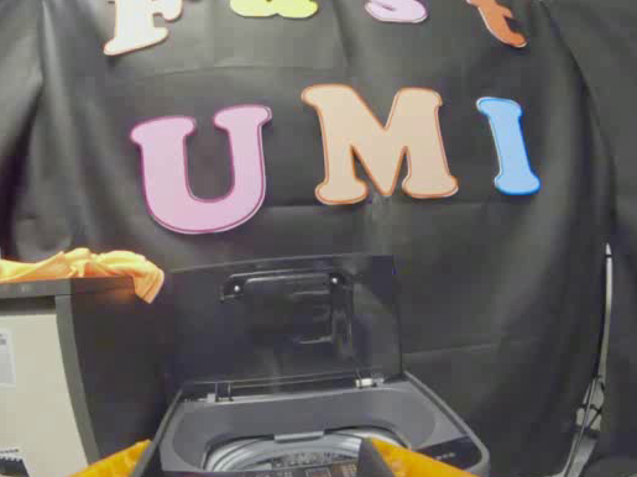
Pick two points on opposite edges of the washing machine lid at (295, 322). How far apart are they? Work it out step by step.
Physical size ≈ 34.4 cm
Edge pixels: (174, 331), (396, 315)
Size in pixels = √((396 − 174)² + (331 − 315)²) = 223 px
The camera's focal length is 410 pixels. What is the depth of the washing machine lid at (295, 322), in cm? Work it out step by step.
Distance = focal length × physical size ÷ size in pixels = 410 × 34.4 ÷ 223 = 63.2 cm
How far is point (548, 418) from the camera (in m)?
0.837
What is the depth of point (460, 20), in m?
0.785
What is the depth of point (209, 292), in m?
0.604
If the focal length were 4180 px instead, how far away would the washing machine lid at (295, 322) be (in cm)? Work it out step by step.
Distance = focal length × physical size ÷ size in pixels = 4180 × 34.4 ÷ 223 = 644.8 cm
